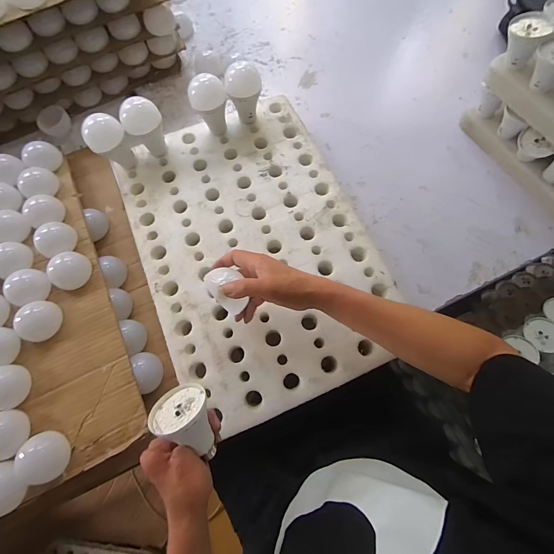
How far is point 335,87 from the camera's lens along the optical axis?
73.5 cm

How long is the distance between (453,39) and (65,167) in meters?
0.969

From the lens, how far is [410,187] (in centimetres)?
63.2

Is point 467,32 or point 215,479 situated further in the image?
point 467,32

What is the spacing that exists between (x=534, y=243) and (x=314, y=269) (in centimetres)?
44.8

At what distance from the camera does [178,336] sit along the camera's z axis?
479mm

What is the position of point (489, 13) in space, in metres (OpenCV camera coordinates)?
(0.550, -0.682, 0.794)

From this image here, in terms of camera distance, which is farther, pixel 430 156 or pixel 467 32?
pixel 467 32

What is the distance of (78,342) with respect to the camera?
51.3cm

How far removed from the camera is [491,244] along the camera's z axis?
59.3 centimetres

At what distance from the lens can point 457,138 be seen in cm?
66.7

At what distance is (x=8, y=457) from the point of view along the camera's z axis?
44.6 cm

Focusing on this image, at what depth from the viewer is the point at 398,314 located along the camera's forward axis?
384 mm

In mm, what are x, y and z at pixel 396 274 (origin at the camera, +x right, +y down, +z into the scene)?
(226, -4, 580)

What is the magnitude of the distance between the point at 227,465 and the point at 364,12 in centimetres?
114.7

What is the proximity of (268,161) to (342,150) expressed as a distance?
7.73 inches

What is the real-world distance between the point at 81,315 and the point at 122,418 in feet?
0.619

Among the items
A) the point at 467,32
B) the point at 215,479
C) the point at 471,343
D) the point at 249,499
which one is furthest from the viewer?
the point at 467,32

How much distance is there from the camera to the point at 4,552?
1042 millimetres

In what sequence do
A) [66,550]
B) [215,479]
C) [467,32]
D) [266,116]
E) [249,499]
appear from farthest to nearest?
[66,550] → [467,32] → [266,116] → [215,479] → [249,499]

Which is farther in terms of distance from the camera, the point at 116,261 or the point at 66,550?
the point at 66,550

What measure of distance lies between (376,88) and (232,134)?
0.388 m

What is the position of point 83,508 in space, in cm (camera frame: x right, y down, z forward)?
(-71.7, 85.9, 114.0)
